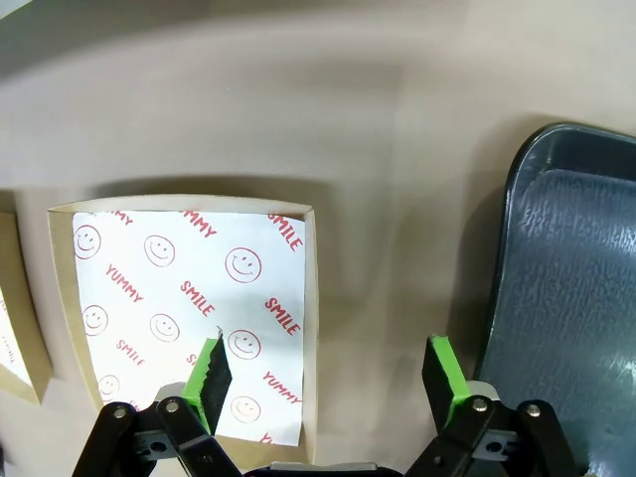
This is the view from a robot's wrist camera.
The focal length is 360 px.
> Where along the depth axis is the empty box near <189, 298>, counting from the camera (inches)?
Approx. 7.0 in
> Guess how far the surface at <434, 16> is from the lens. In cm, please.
Approx. 13.1 cm
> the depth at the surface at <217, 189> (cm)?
Approx. 16.1 cm
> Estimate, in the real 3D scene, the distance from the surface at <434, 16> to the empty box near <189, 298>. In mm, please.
Approx. 181 mm
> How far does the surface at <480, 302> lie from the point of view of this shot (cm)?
Approx. 16.3 cm
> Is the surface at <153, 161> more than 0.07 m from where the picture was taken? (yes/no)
Yes
